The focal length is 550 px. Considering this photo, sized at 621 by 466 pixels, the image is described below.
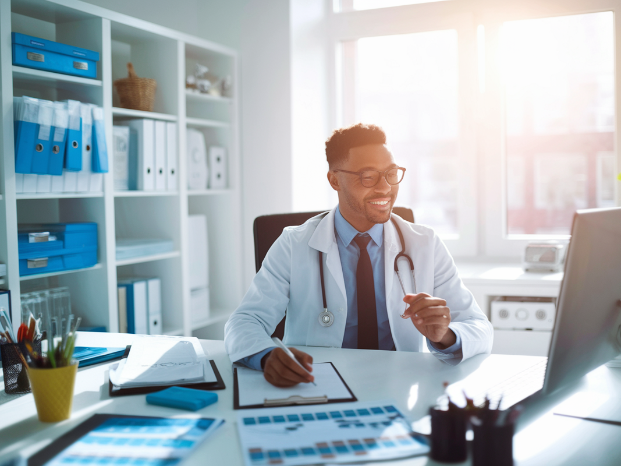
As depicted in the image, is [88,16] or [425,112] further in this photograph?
[425,112]

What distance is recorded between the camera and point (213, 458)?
0.84 metres

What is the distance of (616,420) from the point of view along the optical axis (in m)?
0.97

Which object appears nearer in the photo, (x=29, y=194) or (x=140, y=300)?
(x=29, y=194)

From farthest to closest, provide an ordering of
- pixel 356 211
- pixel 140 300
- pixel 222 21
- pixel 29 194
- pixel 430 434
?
pixel 222 21, pixel 140 300, pixel 29 194, pixel 356 211, pixel 430 434

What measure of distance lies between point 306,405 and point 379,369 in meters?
0.27

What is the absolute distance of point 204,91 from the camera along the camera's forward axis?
9.68ft

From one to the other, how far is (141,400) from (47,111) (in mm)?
1432

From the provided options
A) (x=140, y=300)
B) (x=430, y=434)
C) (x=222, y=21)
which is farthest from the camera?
(x=222, y=21)

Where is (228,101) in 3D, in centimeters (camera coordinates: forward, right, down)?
(307, -45, -73)

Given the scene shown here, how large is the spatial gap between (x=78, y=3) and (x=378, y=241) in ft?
5.18

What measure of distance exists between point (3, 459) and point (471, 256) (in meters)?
2.70

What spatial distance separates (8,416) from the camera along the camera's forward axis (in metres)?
1.03

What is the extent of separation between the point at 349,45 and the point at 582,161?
1.53 metres

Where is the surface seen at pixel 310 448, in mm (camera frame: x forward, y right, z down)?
(845, 0, 331)

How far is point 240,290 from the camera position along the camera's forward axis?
319 centimetres

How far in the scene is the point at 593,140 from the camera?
115 inches

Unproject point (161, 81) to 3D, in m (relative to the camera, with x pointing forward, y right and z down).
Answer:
(2.79, -0.75, -0.76)

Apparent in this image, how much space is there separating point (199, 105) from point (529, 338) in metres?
2.16

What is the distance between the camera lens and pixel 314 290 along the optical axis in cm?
168

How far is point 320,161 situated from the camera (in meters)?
3.37

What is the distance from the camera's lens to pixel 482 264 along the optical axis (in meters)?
3.07

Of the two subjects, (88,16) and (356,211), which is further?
(88,16)
